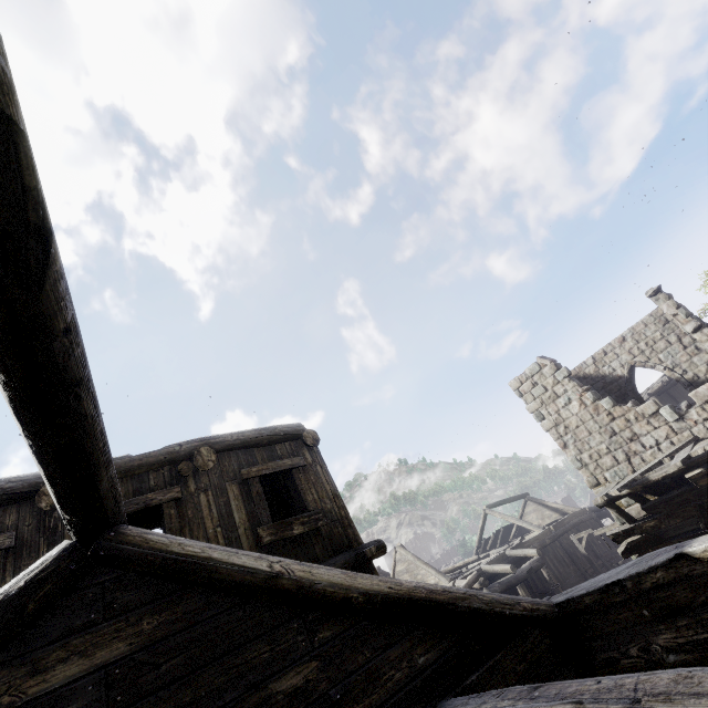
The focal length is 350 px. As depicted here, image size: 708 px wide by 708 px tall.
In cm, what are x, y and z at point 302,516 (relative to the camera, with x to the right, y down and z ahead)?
(-96, 304, 664)

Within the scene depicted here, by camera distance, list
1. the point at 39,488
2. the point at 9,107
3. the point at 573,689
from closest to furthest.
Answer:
the point at 9,107, the point at 573,689, the point at 39,488

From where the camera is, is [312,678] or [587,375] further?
[587,375]

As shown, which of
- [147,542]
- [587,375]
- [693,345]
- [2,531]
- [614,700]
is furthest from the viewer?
[587,375]

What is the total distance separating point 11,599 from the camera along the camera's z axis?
103 inches

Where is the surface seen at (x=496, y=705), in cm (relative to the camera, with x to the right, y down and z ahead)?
(94, 233, 235)

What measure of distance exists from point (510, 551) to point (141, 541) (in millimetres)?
24927

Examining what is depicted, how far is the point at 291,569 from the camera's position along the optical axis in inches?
136

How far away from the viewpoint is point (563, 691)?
6.84 feet

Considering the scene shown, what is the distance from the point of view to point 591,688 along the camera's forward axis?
1971 millimetres

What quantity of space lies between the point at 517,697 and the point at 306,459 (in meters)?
5.68

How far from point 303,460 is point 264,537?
1.68m

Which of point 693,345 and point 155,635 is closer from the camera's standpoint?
point 155,635

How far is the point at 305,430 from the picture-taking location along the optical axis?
7.98m

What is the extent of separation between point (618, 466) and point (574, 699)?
44.0ft

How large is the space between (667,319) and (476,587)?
1636cm

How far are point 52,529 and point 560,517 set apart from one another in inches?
1334

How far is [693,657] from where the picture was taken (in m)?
3.08

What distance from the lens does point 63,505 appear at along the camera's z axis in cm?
278

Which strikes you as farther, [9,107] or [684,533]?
[684,533]

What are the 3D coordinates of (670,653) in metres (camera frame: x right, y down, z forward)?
(2.86, 2.70, 3.20)

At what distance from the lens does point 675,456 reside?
33.7 feet

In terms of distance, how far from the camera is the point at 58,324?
1.85 m
